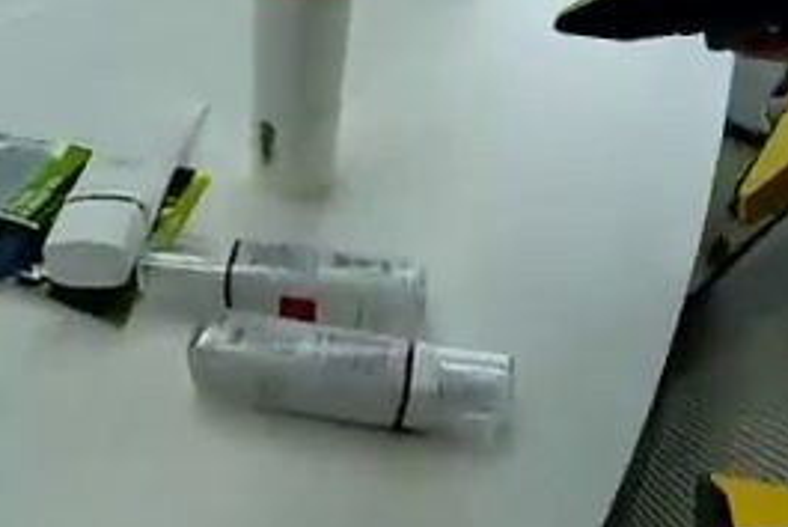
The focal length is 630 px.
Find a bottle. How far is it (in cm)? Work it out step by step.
Pixel: (340, 373)
Edge pixels: (188, 352), (508, 400)
Span in the image = √((508 − 188)² + (400 − 352)²) = 324 px
True span ≈ 12.3 cm
Distance = focal length × true span ÷ span in the image = 630 × 12.3 ÷ 324 = 23.9 cm
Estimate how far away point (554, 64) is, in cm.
53.8
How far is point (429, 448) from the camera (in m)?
0.232
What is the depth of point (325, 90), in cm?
31.1
